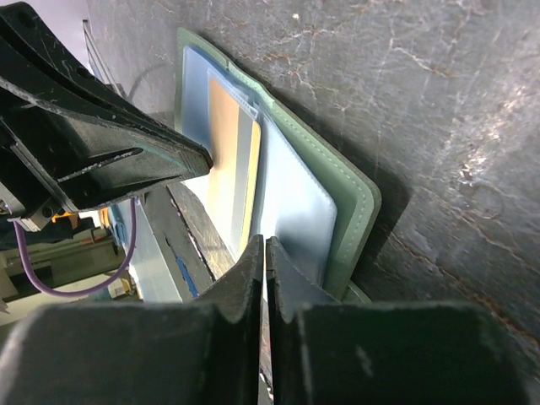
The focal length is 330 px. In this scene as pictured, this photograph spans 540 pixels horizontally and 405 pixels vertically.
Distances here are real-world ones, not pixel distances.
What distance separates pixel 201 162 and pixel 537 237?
0.479 feet

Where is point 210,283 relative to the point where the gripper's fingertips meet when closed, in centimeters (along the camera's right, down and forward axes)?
(-4.5, 4.7, 12.2)

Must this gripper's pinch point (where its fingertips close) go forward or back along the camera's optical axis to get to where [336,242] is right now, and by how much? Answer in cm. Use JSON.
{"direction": "back", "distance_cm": 3.9}

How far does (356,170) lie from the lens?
9.9 centimetres

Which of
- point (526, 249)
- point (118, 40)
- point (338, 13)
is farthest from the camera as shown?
point (118, 40)

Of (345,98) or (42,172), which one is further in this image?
(42,172)

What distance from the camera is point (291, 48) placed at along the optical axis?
11.6cm

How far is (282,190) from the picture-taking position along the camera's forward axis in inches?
5.21

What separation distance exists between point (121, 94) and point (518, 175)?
1.473ft

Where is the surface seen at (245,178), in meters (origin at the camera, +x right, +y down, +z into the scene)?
(-0.011, -0.012, 0.155)

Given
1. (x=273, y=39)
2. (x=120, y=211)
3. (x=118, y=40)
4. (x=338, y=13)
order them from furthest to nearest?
1. (x=120, y=211)
2. (x=118, y=40)
3. (x=273, y=39)
4. (x=338, y=13)

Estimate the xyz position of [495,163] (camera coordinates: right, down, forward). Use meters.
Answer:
(0.048, -0.009, 0.069)

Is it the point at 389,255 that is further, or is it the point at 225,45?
the point at 225,45

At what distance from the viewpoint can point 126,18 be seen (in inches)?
12.21

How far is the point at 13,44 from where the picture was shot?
15.5cm

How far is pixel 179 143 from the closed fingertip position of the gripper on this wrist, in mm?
70

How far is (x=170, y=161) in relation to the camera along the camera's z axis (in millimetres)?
176

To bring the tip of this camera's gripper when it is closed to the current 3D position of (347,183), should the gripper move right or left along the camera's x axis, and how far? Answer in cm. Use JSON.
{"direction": "right", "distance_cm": 2.6}

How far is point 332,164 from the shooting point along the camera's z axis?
10.5 centimetres

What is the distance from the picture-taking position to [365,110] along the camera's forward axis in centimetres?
9.5

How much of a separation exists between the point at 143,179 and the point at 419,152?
0.494 ft

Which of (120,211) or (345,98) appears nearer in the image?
(345,98)

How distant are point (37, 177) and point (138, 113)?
0.064 metres

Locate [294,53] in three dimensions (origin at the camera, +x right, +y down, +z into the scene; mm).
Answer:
(9, -53, 115)

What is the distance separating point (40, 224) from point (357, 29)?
7.18 inches

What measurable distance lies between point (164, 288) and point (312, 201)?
0.392m

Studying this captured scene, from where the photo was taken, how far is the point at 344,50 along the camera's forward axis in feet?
0.316
